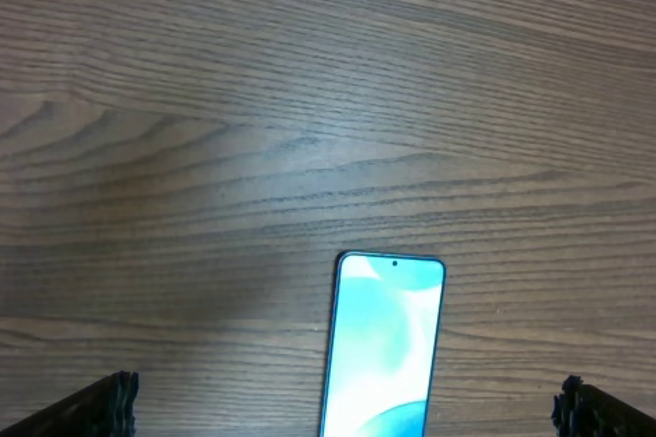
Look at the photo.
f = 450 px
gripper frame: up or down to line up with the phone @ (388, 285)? Go down.
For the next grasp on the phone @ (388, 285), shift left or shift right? Looks like right.
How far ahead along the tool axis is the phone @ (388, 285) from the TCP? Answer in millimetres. About 185 mm.
